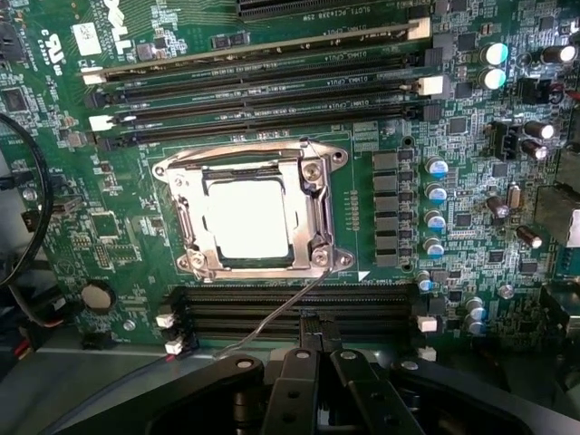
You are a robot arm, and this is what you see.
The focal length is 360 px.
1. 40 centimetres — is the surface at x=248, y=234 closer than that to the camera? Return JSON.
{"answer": true}
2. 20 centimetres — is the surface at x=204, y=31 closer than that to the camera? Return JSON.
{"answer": true}
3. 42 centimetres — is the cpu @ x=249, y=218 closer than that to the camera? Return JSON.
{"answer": true}
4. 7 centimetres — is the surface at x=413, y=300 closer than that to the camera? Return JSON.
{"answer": false}
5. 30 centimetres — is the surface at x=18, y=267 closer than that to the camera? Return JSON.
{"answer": true}
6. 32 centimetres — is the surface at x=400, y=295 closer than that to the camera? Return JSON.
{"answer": true}
